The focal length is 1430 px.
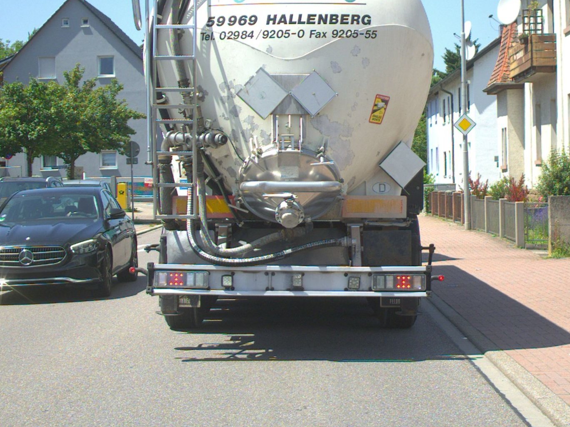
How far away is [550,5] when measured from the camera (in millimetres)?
41653

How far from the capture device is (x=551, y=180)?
43669mm

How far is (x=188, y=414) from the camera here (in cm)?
917

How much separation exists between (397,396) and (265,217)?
2.40 metres

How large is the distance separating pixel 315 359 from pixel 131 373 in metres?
1.67

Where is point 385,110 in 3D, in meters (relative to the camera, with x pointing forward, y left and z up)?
(11.70, -0.82, 0.85)

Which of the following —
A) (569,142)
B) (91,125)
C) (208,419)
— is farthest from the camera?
(91,125)

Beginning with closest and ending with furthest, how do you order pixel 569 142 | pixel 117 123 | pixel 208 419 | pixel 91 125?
pixel 208 419, pixel 569 142, pixel 91 125, pixel 117 123

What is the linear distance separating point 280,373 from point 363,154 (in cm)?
194

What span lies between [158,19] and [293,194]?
193cm

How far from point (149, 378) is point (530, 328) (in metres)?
4.77

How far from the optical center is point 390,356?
12275mm

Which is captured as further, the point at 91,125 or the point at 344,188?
the point at 91,125

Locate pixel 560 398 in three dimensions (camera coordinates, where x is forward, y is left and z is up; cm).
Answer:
(964, -187, -125)

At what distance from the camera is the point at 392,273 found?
11.5m

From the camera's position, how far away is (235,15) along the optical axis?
11.5m

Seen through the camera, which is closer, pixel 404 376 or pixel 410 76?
pixel 404 376

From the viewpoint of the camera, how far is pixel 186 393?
1013 cm

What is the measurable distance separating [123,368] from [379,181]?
2.69m

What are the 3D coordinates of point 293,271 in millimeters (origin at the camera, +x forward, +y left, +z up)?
(11646, -68, -467)

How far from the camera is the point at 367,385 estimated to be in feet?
34.6

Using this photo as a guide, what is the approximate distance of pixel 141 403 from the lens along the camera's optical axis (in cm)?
974

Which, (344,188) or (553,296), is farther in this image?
(553,296)
